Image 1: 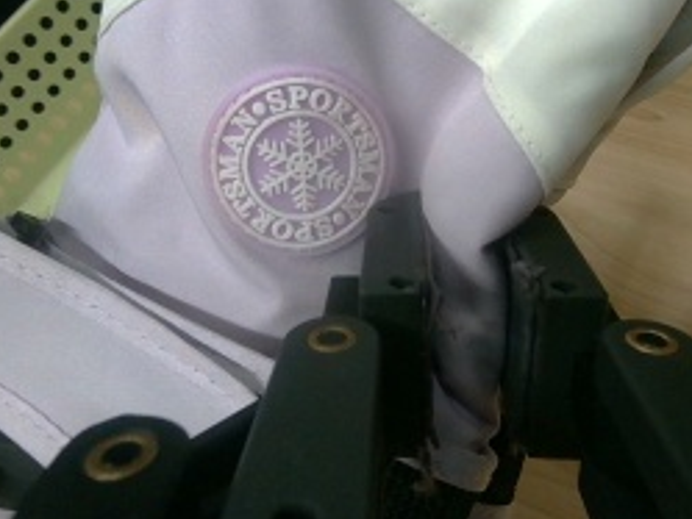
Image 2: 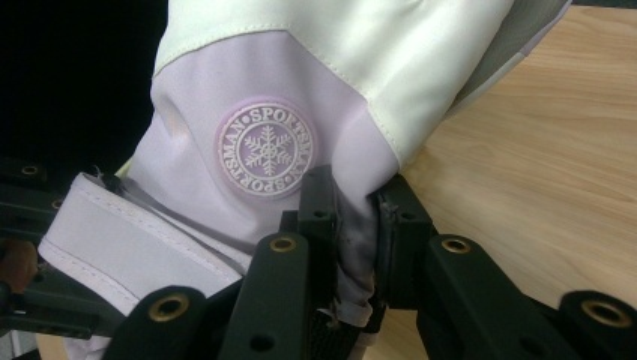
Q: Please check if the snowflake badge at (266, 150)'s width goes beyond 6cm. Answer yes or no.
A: No
